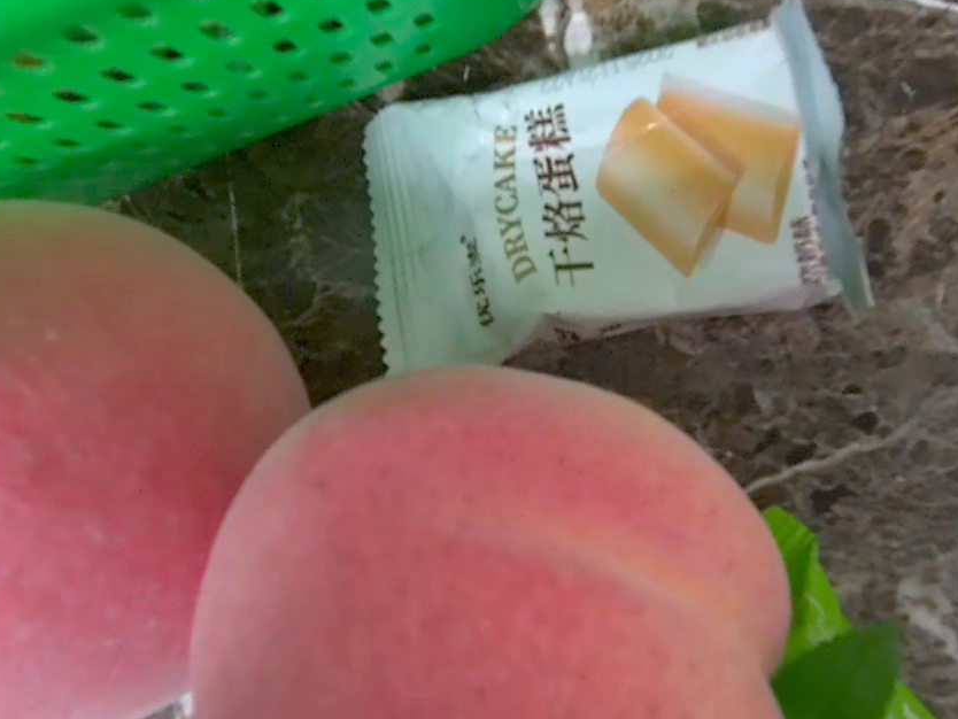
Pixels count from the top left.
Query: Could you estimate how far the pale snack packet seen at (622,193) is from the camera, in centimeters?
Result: 13.2 cm
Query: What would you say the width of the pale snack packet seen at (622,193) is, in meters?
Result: 0.043 m
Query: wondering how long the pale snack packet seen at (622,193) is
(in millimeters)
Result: 84 mm
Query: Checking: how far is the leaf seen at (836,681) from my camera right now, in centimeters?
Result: 10.1 cm
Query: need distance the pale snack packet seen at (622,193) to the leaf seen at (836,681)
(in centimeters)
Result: 7.8 cm
